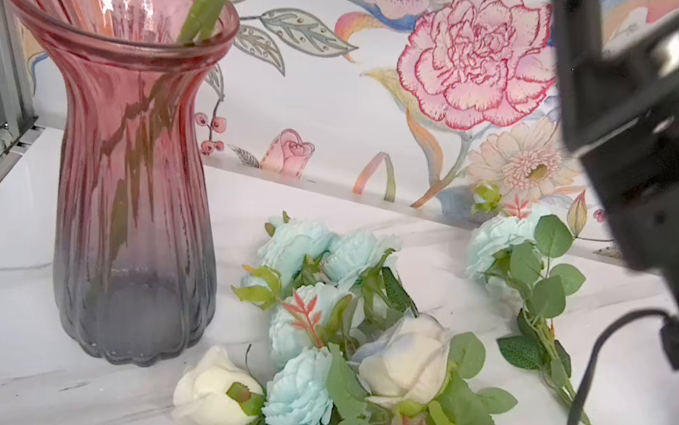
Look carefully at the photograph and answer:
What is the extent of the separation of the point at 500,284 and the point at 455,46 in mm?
221

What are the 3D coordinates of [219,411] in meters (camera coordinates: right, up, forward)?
(-0.074, -0.116, 0.303)

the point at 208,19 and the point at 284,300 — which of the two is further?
the point at 284,300

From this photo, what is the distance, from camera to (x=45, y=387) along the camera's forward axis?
322mm

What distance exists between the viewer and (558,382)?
40.0 centimetres

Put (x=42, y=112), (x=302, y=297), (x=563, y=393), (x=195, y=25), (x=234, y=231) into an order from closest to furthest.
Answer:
(x=195, y=25) → (x=302, y=297) → (x=563, y=393) → (x=234, y=231) → (x=42, y=112)

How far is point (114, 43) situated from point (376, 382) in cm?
20.5

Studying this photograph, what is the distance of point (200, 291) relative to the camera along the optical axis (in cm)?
34.6

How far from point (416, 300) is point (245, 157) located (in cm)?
25.0

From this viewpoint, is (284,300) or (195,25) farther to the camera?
(284,300)

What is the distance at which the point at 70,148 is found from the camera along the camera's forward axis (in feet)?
0.919

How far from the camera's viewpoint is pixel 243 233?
475 mm

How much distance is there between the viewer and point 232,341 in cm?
37.7

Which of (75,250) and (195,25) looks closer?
(195,25)

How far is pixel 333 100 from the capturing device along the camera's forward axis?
0.540 meters

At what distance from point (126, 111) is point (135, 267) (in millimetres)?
95

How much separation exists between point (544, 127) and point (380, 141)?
0.174 metres

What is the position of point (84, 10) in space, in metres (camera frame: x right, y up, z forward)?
(-0.127, 0.092, 0.282)

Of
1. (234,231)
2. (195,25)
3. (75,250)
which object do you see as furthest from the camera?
(234,231)

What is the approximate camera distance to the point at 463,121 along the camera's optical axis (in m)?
0.541

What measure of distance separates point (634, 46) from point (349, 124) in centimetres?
44.0

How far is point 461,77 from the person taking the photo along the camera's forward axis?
517 millimetres

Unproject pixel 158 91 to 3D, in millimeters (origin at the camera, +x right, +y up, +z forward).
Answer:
(-83, 50, 252)
